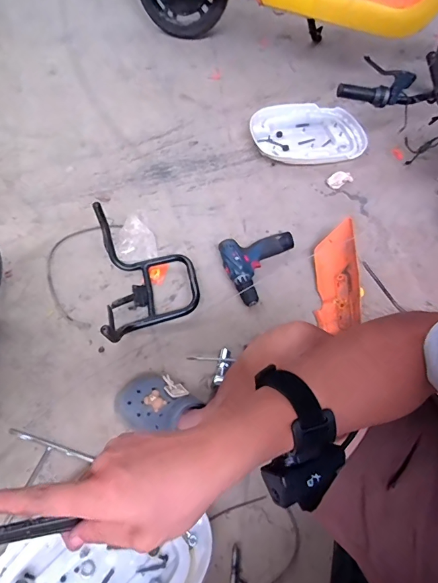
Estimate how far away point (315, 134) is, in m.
1.281
